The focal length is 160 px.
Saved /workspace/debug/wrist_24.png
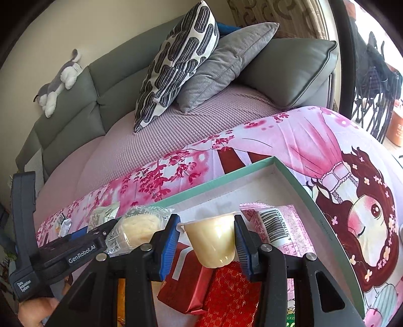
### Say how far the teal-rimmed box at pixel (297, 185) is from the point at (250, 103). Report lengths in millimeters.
287

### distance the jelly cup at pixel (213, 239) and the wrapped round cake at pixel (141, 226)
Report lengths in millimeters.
98

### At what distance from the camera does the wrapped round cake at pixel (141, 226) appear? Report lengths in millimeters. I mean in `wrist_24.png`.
154

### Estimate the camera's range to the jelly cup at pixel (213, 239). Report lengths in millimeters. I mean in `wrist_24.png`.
93

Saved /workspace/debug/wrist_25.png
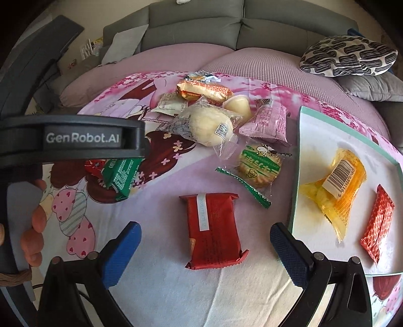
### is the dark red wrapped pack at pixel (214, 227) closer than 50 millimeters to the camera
no

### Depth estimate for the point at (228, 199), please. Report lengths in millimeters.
135

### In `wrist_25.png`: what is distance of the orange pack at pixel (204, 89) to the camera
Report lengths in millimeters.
208

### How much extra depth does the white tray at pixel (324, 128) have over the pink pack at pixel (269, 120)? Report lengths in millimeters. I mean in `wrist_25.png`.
28

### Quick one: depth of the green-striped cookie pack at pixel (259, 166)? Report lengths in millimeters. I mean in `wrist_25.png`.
154

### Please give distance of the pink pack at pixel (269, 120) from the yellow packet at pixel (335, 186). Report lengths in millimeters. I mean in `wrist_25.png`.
109

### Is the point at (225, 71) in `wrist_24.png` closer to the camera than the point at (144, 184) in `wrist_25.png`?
no

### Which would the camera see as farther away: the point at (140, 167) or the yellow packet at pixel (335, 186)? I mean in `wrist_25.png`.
point at (140, 167)

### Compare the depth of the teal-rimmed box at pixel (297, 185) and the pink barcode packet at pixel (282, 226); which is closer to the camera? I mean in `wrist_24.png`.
pink barcode packet

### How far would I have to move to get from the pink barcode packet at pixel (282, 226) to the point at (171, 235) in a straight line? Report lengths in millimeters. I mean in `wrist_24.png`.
91

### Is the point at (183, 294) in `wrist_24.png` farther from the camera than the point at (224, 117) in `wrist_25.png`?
no

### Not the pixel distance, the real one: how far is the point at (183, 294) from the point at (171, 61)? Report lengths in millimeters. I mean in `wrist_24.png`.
435

